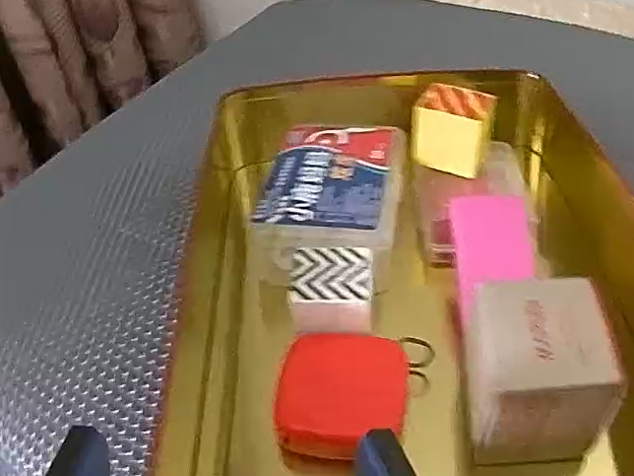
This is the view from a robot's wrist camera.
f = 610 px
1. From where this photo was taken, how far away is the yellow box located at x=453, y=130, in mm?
~251 mm
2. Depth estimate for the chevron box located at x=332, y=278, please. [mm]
~221 mm
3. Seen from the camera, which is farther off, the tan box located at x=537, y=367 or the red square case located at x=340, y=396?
the red square case
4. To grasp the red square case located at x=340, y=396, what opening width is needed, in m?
~0.045 m
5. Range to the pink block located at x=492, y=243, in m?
~0.219 m
